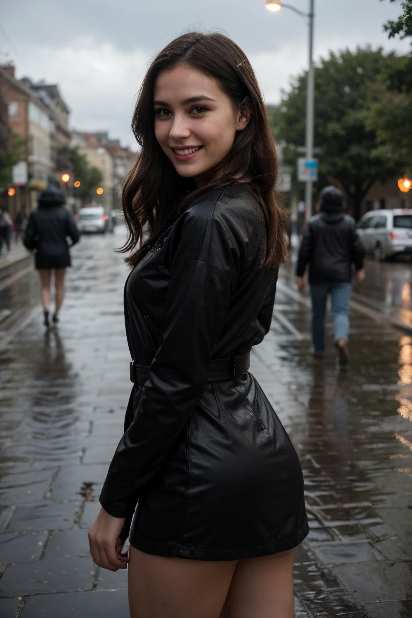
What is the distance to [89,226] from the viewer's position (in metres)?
48.9

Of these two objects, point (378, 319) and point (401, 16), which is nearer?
point (401, 16)

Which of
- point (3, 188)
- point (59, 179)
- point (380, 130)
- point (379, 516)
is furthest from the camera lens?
point (59, 179)

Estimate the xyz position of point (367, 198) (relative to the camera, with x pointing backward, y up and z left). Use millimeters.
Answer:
(-51750, 7647, -11172)

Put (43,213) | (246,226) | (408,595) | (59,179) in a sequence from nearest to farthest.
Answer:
1. (246,226)
2. (408,595)
3. (43,213)
4. (59,179)

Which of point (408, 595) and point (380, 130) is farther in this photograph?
point (380, 130)

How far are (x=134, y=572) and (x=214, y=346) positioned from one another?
0.52m

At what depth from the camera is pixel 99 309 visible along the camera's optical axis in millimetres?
12250

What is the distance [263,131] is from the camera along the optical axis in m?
1.81

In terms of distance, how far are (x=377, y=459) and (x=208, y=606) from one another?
3.35m

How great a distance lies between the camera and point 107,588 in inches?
119

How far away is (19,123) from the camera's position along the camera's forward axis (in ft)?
214

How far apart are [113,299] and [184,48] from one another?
39.6 ft

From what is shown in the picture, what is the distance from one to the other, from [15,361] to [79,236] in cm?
337

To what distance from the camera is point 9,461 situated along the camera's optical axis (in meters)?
4.70

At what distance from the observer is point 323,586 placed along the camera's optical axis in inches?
120

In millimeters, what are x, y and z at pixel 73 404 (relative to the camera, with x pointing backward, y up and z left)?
(-6145, -783, 1086)

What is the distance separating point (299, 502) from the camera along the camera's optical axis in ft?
5.71

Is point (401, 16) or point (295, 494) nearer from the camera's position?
point (295, 494)

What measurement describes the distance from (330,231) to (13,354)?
148 inches

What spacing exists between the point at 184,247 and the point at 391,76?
12.3 m

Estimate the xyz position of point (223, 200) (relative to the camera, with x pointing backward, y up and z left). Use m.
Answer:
(-1.62, 0.23, -0.04)

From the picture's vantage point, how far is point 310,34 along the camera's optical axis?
2455 centimetres
